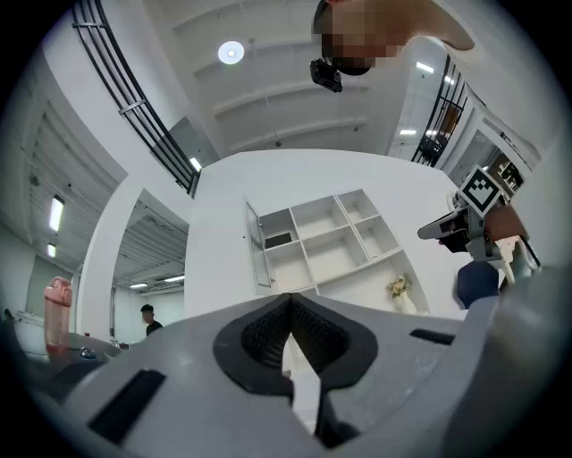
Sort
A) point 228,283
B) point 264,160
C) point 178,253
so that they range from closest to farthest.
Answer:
point 228,283, point 264,160, point 178,253

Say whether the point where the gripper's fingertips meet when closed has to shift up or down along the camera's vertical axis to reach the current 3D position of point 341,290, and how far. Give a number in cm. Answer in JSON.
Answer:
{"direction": "down", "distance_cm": 44.1}

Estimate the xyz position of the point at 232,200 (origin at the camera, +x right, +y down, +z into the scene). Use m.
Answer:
(-0.703, -0.357, 1.666)

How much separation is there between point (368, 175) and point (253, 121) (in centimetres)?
421.4

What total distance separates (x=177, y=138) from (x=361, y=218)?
5.51 m

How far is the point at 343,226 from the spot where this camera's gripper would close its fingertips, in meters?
0.96

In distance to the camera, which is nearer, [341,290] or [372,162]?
[341,290]

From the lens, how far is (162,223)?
161.8 centimetres

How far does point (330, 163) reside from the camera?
1.70m

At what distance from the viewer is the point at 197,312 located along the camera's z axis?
106.5 centimetres

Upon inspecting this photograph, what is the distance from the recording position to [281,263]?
116.0 centimetres

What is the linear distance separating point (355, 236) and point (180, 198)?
210.1 centimetres

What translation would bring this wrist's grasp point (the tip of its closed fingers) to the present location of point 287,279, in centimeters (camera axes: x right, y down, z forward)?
(-0.4, 37.7, 97.6)

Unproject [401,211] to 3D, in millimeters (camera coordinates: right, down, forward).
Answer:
(1217, -177, 1172)

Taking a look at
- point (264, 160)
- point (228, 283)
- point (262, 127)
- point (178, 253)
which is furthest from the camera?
point (262, 127)

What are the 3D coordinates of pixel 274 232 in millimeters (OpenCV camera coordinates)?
(-115, 38, 1279)

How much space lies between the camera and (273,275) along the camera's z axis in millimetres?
1016

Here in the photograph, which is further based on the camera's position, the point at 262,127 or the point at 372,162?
the point at 262,127

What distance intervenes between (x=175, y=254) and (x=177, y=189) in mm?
1812

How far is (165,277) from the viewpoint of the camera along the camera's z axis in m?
3.07

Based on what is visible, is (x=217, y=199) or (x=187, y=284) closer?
(x=187, y=284)

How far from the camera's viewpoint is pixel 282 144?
4.56 meters

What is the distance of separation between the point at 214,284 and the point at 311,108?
5.35 m

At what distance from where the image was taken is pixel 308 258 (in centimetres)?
114.0

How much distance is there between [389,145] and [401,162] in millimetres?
4586

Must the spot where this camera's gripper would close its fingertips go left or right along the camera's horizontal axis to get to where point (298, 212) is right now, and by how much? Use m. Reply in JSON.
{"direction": "right", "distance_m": 0.093}

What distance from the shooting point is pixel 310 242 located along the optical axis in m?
1.05
